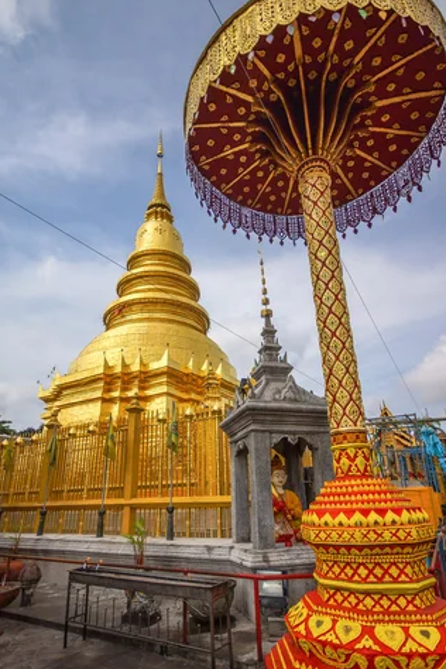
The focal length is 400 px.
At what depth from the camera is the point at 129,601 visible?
16.3 ft

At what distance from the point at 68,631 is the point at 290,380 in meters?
4.65

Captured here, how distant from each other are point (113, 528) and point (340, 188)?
8181mm

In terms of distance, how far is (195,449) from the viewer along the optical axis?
8350 mm

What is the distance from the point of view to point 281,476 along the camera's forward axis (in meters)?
6.18

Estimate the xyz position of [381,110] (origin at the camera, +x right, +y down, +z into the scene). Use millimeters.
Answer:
(1950, -2745, 5171)

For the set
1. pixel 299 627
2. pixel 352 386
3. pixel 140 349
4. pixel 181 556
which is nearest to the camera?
pixel 299 627

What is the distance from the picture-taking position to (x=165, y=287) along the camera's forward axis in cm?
2213

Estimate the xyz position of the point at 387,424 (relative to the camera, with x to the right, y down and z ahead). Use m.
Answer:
(5.27, 2.90, 13.04)

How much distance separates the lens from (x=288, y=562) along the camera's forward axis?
5.25 meters

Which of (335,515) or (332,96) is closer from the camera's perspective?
(335,515)

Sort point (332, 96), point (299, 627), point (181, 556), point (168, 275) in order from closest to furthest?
point (299, 627), point (332, 96), point (181, 556), point (168, 275)

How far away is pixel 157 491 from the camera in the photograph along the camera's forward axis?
850 cm

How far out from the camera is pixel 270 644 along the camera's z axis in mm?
4348

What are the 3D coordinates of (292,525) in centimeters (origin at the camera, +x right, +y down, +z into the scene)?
(106, 292, 606)

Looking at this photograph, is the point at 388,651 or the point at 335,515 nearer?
the point at 388,651

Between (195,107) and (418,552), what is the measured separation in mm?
5033

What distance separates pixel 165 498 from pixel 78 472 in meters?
3.09

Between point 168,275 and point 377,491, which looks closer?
point 377,491

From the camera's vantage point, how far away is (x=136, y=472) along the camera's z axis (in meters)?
8.84

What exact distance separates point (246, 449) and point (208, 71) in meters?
5.20

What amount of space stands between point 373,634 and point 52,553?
26.8 ft

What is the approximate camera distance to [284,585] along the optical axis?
5.07m
